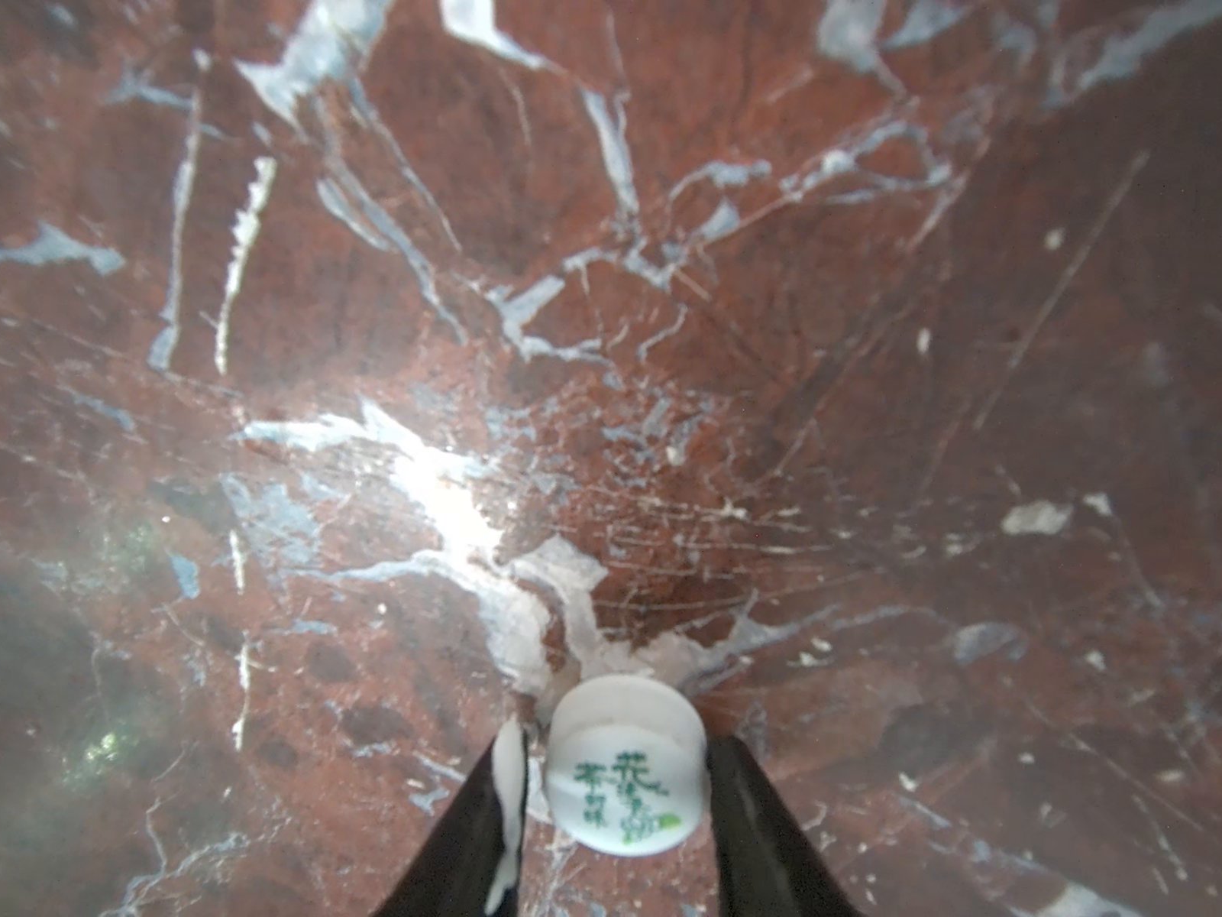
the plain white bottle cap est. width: 3cm
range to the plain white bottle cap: 9cm
